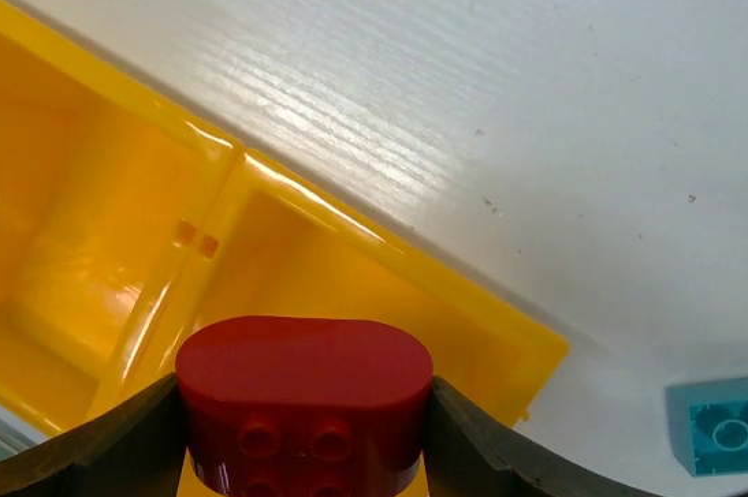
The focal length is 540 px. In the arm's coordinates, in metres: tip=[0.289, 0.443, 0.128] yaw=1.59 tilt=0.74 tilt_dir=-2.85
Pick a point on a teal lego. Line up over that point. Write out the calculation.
Teal lego: at (713, 426)
Spot straight below the gripper: (304, 388)
Error right in the picture: about 0.139 m
Error up in the picture: about -0.033 m
Picture right, in the arm's axes = (cos(yaw), sin(yaw)) = (cos(1.59), sin(1.59)) = (-0.019, 1.000)
Picture up, in the arm's axes = (-sin(yaw), cos(yaw)) = (-1.000, -0.019)
Move = error right * picture right + error up * picture up = 0.139 * (-0.019, 1.000) + (-0.033) * (-1.000, -0.019) = (0.030, 0.140) m
Goal = tip + move = (0.289, 0.443) + (0.030, 0.140) = (0.319, 0.583) m
Distance to move = sqrt(0.030^2 + 0.140^2) = 0.143 m
Lined up to begin with (within 0.02 m)? 0.143 >= 0.02, so no
